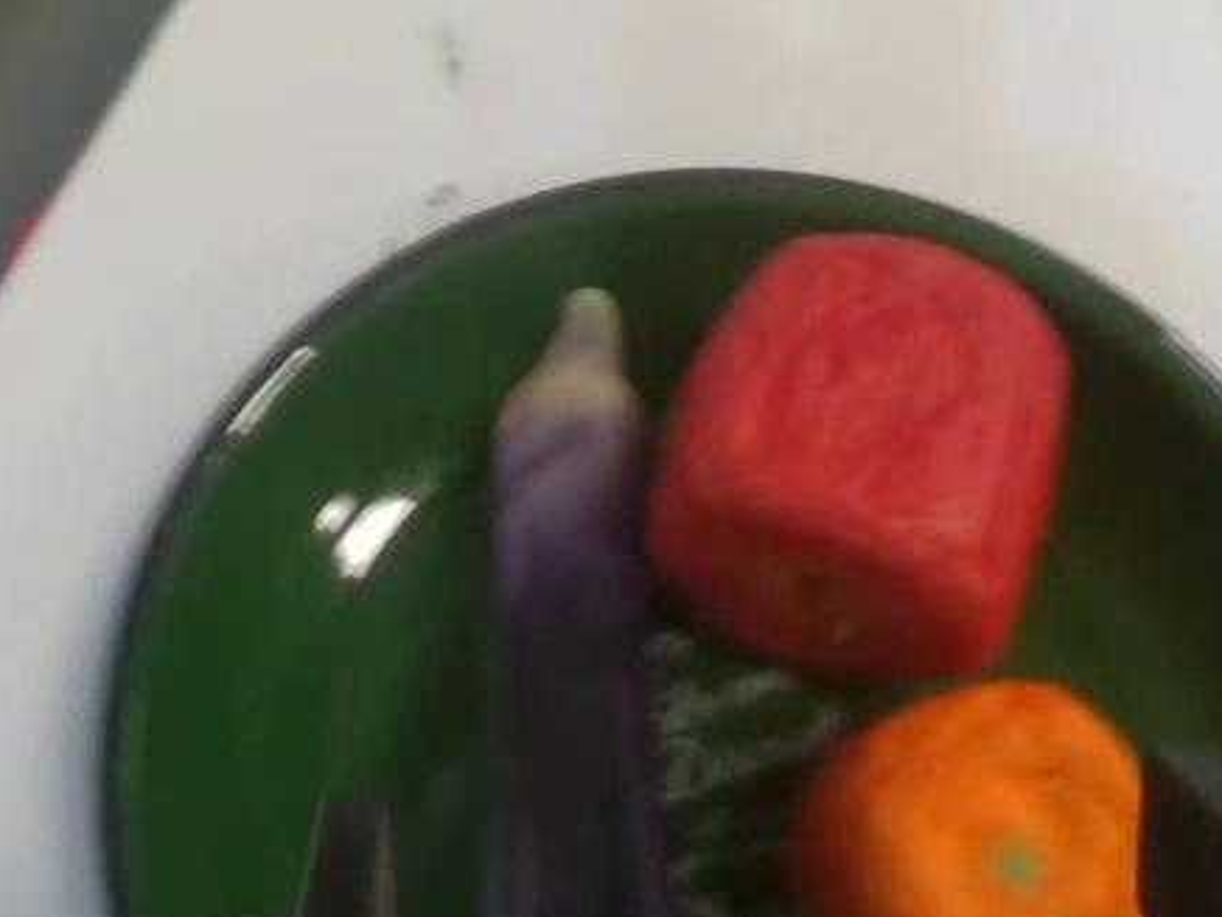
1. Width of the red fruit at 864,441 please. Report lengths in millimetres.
About 62 millimetres
